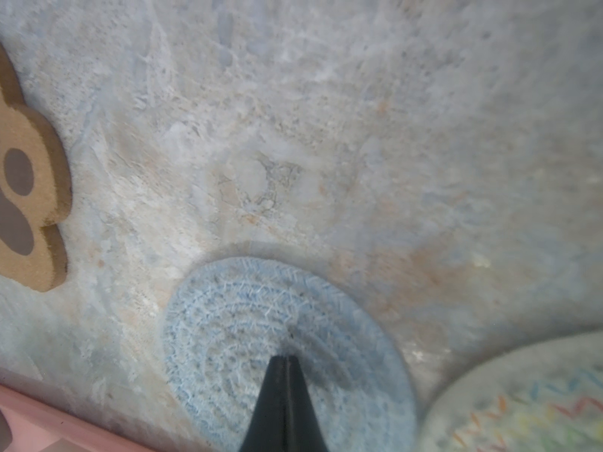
More than 5 centimetres between the camera and point <408, 407>? -> yes
I want to know how far point <299, 86> is from the camera. Report lengths in centimeters. No need to be exact. Spell it out. -> seven centimetres
How far is point <136, 171> from me, looking through this camera? Report lengths in centimeters. No need to be exact. Spell it out. -> ten centimetres
Nearer to camera: point <391, 277>, or point <81, 201>? -> point <391, 277>
How far away does point <391, 92> sit from the point where this was shot? Report lengths in centimeters. No need to be exact. Spell it out. -> seven centimetres
So how far is point <81, 201> from point <391, 277>? Report lengths in centimeters. No need to be exact. Spell it out. -> fourteen centimetres
How far is point <190, 405> from me, looking through this camera? Report lengths in centimeters. No need to be exact. Spell it out. -> twelve centimetres
